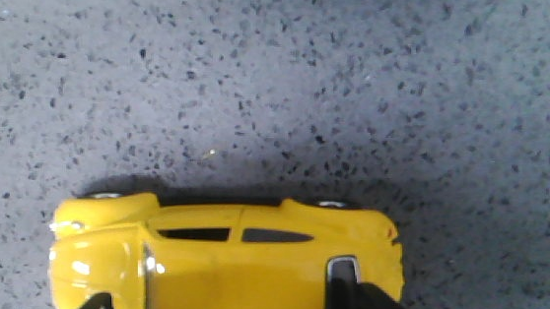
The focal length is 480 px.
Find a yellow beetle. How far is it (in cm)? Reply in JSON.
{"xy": [231, 287], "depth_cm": 12.0}
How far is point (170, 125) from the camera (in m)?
0.155
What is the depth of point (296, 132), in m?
0.151
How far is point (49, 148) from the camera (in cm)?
16.0
